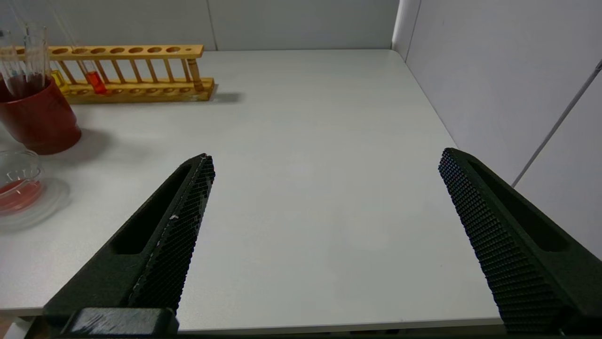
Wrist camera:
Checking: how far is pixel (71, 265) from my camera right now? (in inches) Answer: 12.0in
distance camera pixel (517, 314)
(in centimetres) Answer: 8.0cm
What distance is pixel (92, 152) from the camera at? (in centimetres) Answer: 45.3cm
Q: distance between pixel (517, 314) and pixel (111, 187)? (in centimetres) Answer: 44.1cm
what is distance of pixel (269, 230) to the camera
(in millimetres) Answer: 356mm
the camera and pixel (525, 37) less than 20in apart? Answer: yes
